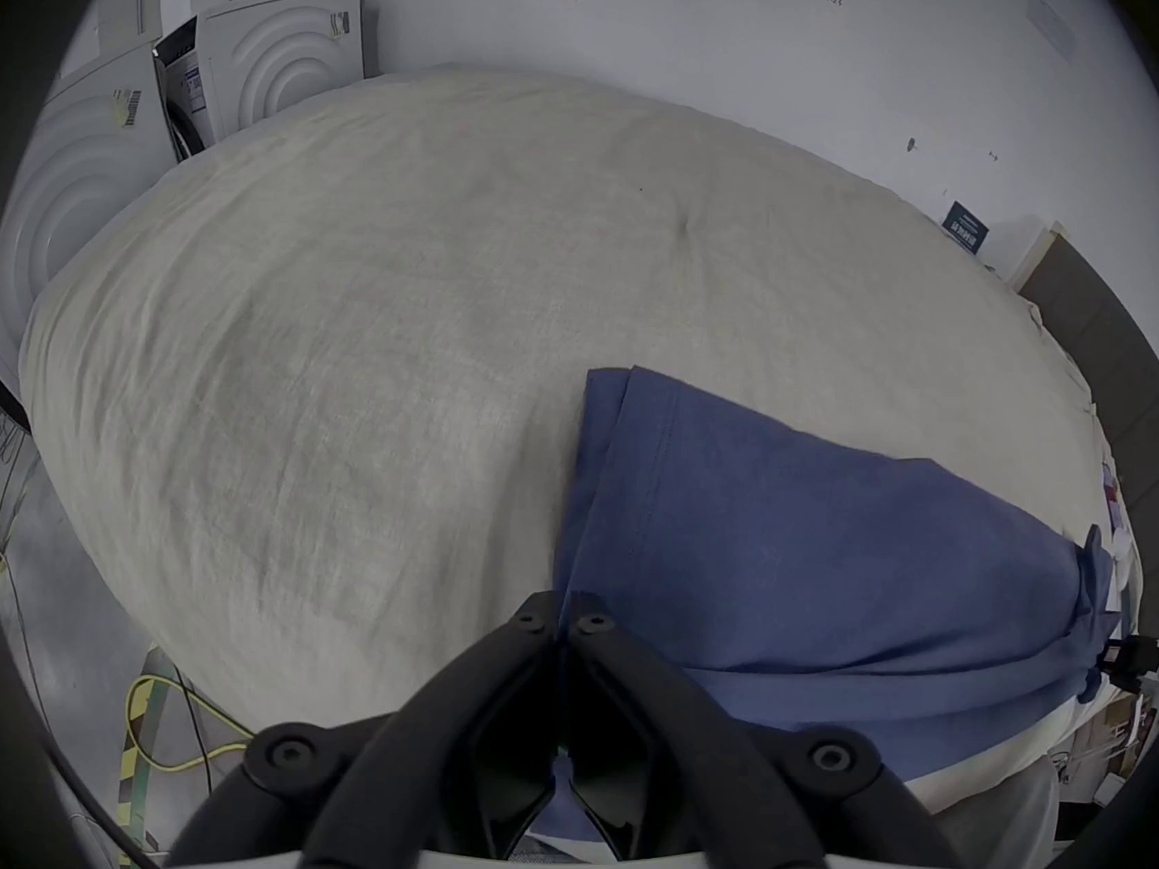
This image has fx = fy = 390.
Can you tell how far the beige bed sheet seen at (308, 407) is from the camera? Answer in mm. 147 mm.
